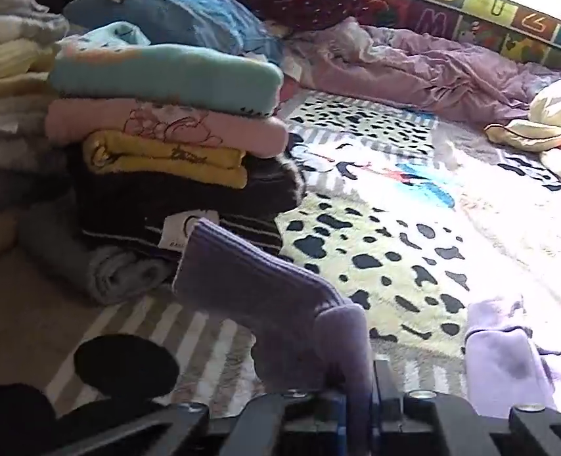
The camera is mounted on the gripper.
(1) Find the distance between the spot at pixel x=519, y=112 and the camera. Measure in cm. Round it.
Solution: 125 cm.
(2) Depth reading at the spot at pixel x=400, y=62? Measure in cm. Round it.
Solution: 127 cm.
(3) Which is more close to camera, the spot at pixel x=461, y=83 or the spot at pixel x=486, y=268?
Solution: The spot at pixel x=486, y=268.
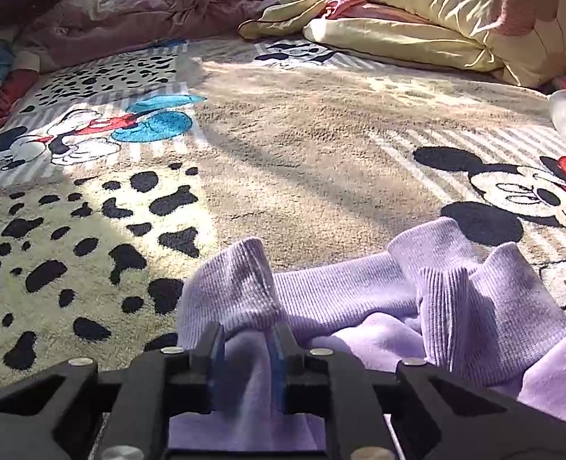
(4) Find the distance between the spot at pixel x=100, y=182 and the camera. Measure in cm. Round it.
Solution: 37 cm.
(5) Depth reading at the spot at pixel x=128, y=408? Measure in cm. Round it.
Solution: 7 cm.
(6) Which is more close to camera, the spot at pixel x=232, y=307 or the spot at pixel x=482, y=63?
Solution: The spot at pixel x=232, y=307.
